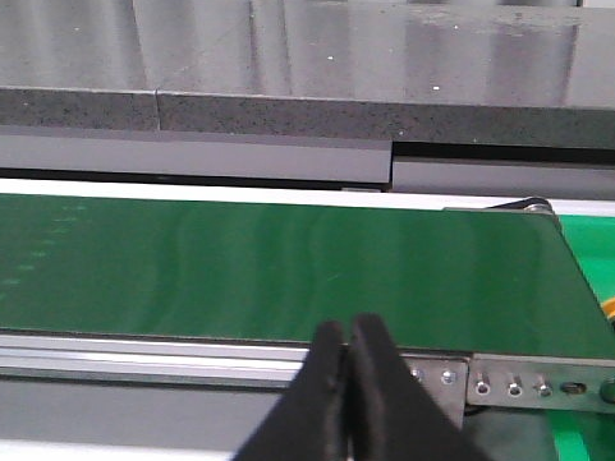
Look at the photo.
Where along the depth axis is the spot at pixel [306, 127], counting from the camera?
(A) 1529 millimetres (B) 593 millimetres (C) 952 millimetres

(B)

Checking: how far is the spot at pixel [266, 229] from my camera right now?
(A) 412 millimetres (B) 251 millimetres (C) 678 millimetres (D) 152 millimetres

(A)

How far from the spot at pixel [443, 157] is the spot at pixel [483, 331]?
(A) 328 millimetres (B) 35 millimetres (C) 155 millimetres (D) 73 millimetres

(A)

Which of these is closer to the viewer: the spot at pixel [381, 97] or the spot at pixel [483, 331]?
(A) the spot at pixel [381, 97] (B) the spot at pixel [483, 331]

(B)

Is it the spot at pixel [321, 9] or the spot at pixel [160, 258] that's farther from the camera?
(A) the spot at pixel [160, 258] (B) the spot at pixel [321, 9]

(B)

